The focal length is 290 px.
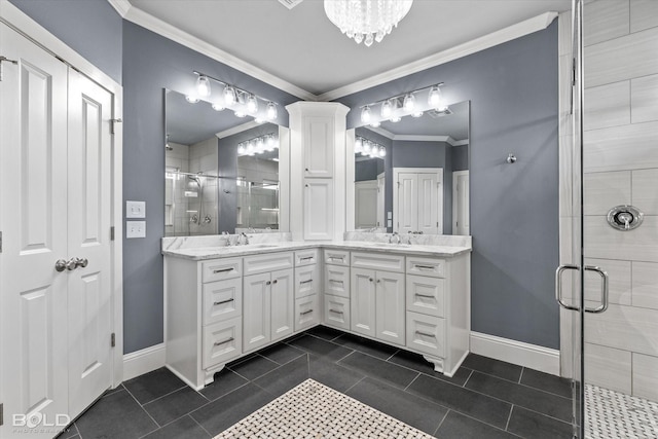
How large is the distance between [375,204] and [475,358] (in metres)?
1.73

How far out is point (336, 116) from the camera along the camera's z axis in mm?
3400

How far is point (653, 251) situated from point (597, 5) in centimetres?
166

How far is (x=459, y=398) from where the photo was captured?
1.89 metres

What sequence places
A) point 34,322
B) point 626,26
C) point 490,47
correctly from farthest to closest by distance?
1. point 490,47
2. point 626,26
3. point 34,322

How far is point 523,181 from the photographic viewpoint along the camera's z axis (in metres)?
2.37

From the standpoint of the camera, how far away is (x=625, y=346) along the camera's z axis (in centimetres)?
189

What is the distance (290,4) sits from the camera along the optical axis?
2.14m

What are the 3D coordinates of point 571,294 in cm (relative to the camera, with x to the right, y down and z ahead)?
(173, 54, 211)

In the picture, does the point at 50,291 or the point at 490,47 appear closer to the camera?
the point at 50,291

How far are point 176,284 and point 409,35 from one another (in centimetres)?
279

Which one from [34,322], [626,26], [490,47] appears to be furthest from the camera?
[490,47]

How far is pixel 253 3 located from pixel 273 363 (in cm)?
274

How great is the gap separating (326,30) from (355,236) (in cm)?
207

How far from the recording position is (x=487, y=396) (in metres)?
1.91

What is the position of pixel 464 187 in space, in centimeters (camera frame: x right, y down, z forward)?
(123, -29, 268)

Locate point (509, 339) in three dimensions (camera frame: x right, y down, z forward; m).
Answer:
(1.48, 0.98, 2.41)

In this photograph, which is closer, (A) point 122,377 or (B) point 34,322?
(B) point 34,322

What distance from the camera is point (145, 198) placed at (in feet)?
7.39

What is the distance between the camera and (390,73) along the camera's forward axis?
123 inches

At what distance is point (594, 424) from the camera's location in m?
1.65

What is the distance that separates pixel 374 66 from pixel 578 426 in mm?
3079

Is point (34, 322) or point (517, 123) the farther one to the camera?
point (517, 123)
